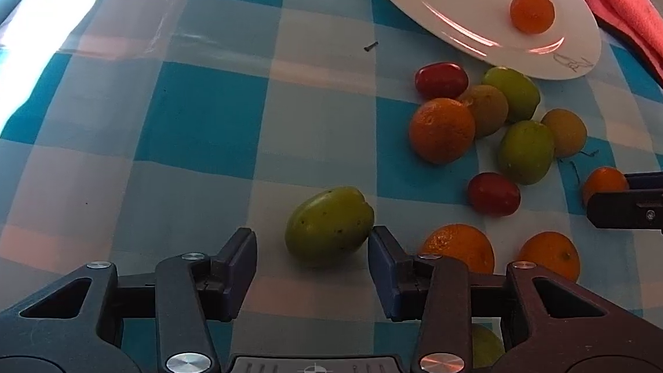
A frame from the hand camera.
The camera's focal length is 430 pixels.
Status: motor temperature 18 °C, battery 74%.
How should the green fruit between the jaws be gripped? Close the jaws gently around its sides so it isn't bruised.
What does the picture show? A gripper is poised around a green fruit on a blue and white checked tablecloth, with more fruit and a white plate nearby.
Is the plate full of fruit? No, only one orange item is visible on it.
How far are the green fruit seen at 328,226 and the white plate seen at 478,4 from each other? Measure in cm. 22.1
Would the green fruit seen at 328,226 go between two walls 7 cm apart? yes
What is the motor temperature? 18 °C
